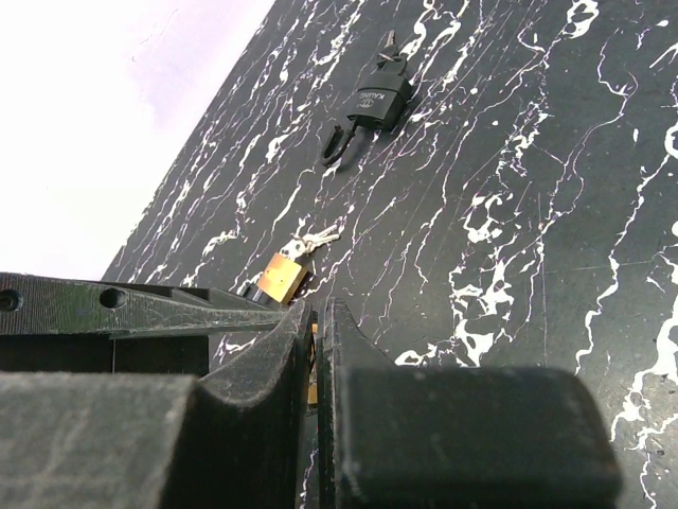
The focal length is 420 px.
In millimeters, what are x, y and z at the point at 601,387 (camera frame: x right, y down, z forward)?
(143, 71, 226)

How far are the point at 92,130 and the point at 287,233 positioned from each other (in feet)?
1.365

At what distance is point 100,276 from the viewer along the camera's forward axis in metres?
0.699

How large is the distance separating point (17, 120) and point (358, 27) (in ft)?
1.603

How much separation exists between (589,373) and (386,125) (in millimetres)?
278

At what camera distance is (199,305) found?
17.9 centimetres

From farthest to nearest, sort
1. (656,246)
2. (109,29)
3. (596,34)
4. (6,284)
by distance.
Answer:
(109,29), (596,34), (656,246), (6,284)

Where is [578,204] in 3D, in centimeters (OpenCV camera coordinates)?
(15.9, -3.6, 27.5)

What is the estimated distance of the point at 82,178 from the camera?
2.116 feet

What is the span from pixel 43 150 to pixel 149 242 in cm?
19.9

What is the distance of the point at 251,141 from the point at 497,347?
439mm

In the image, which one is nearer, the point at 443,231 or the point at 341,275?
the point at 443,231

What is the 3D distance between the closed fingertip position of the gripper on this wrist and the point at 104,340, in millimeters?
98

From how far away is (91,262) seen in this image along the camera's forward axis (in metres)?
0.686

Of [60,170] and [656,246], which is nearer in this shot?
[656,246]

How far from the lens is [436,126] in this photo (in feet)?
1.249

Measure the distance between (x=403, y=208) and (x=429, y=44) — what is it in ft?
0.659

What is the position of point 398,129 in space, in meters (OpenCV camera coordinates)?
(0.058, -0.126, 0.408)

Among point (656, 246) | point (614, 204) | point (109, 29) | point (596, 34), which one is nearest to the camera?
point (656, 246)

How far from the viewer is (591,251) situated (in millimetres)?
258

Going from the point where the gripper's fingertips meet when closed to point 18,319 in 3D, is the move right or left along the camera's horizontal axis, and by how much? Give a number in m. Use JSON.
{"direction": "left", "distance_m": 0.105}

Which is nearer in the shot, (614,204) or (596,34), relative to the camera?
(614,204)

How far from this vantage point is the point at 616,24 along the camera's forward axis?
1.036 ft

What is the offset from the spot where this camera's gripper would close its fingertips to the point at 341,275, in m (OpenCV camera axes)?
(0.010, -0.002, 0.224)

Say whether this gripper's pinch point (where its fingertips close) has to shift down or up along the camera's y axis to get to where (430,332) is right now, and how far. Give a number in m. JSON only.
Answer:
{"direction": "down", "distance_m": 0.036}

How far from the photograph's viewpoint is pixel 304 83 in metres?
0.556

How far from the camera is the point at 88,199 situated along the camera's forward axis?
2.163 feet
